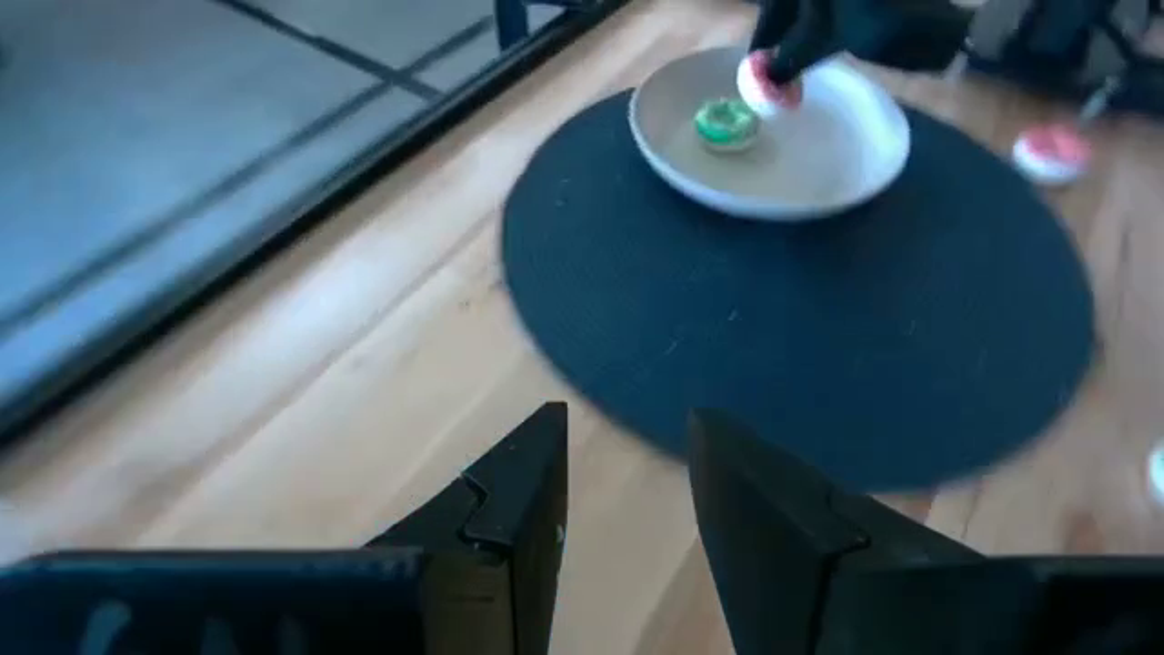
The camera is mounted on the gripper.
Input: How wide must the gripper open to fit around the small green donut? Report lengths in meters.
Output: 0.046
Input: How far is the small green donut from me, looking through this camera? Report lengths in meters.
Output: 0.441
